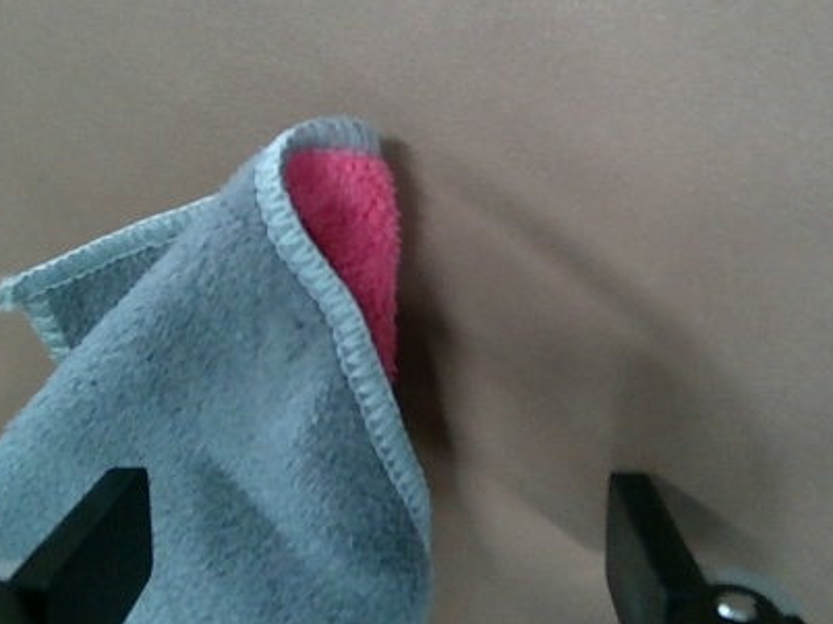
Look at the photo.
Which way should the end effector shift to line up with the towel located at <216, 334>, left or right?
left
